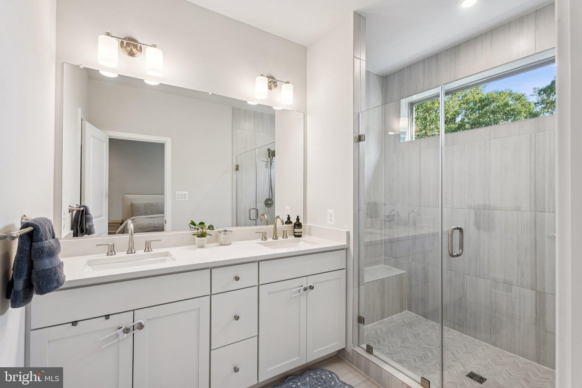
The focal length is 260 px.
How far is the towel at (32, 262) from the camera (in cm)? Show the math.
Opposite edges: (29, 220), (29, 303)
Actual span ~ 30.7 cm
Apparent span = 303 - 220 = 83 px
Depth = focal length * actual span / apparent span = 260 * 30.7 / 83 = 96.2 cm
